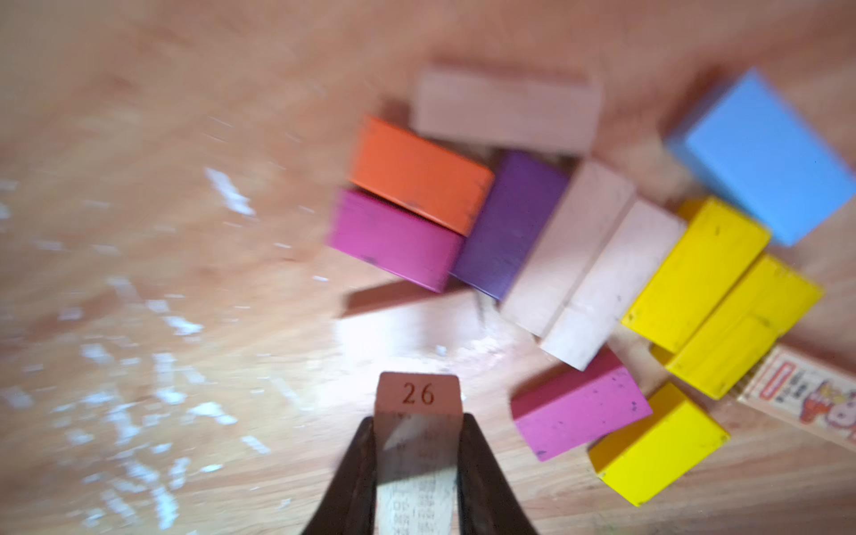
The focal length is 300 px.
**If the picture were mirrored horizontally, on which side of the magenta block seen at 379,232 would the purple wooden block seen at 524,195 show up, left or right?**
left

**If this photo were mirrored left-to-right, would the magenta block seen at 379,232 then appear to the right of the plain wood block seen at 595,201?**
yes

